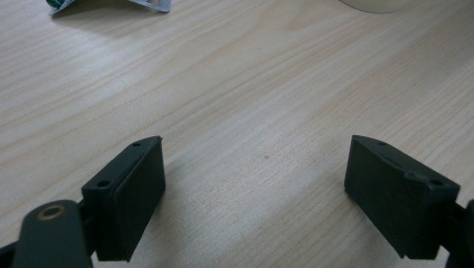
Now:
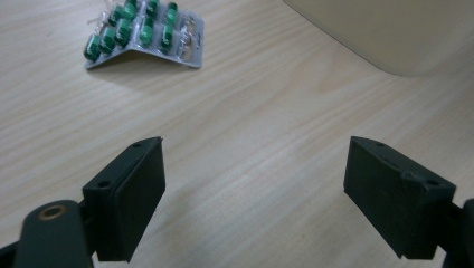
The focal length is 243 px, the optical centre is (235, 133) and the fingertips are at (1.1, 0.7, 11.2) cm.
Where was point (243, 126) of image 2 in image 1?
[209, 62]
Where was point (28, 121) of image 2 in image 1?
out of view
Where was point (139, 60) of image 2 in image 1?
[105, 8]
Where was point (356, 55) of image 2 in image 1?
out of view
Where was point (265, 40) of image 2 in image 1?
out of view
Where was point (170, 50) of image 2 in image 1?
out of view
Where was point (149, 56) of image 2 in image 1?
[116, 1]
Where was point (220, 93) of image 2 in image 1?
[188, 34]
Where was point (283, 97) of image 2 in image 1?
[252, 35]
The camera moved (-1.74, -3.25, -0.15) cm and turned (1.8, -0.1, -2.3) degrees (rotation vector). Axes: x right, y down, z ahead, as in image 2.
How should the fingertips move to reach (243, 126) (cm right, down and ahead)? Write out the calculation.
Match in image 1: (209, 62)
Lens distortion: small
Corrected for the turn = (209, 62) rotated by (-1.8, 0.1, 2.3) degrees = (212, 69)
Disparity in y = 69 − 126 = -57 px
Pixels from centre = 69 − 133 = -64 px
Depth = (focal length × move down − pixels from centre × move ahead) / disparity = (243 × (-3.25) − (-64) × (-0.15)) / (-57) = (-789.75 − 9.6) / (-57) = -799.35 / (-57) = 14.0 cm
Right of the camera = (x − centre x) × depth / focal length = (243 − 235) × 14.0 / 243 = 0.5 cm
Down from the camera = (y − centre y) × depth / focal length = (126 − 133) × 14.0 / 243 = -0.4 cm
From the fingertips = (right, down, depth) − fingertips = (0.5, -0.4, 14.0) − (1.1, 0.7, 11.2) = (-0.6, -1.1, 2.8) cm
Between the fingers? no
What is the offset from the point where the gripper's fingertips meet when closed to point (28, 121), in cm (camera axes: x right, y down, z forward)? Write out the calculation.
Match in image 1: out of view, so can't triangulate
Estimated depth ≈ 13.8 cm
Right of the camera = (x − centre x) × depth / focal length = (28 − 235) × 13.8 / 243 = -11.8 cm
Down from the camera = (y − centre y) × depth / focal length = (121 − 133) × 13.8 / 243 = -0.7 cm
From the fingertips = (right, down, depth) − fingertips = (-11.8, -0.7, 13.8) − (1.1, 0.7, 11.2) = (-12.9, -1.4, 2.6) cm
Between the fingers? no
